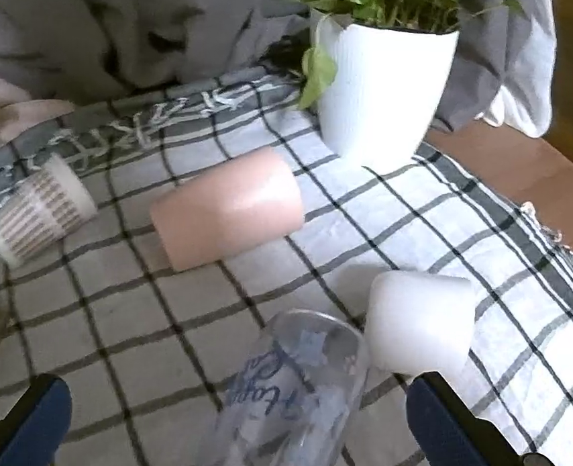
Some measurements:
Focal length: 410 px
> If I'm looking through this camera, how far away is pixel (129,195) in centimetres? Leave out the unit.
37.6
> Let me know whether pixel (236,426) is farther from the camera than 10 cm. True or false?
true
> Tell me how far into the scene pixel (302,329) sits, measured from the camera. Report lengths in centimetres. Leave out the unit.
21.2
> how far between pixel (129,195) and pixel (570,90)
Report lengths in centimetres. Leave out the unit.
54.7
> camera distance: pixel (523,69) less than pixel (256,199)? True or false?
false
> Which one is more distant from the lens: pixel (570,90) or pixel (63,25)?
pixel (570,90)
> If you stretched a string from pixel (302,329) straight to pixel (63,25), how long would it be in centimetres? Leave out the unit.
35.3
